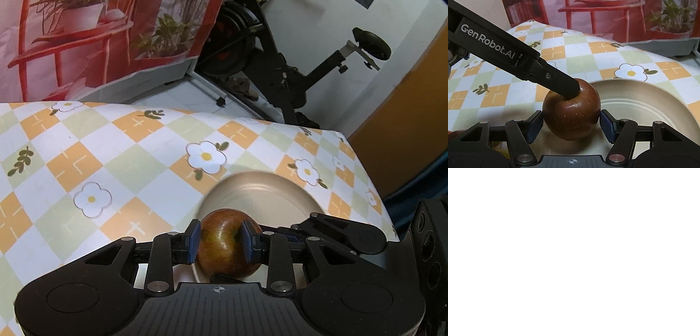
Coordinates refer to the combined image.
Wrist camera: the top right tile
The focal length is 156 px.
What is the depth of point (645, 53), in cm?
29.4
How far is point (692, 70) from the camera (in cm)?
22.9
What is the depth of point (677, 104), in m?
0.15
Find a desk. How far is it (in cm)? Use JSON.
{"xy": [557, 53], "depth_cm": 33.6}
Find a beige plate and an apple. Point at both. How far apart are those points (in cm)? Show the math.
Beige plate: at (657, 103), depth ~ 17.4 cm
Apple: at (571, 110), depth ~ 12.1 cm
Difference in the image plane ~ 11.0 cm
Depth difference = 17.4 - 12.1 = 5.3 cm
Distance = sqrt(difference in the image plane**2 + depth difference**2) = sqrt(11.0**2 + 5.3**2) = 12.2 cm
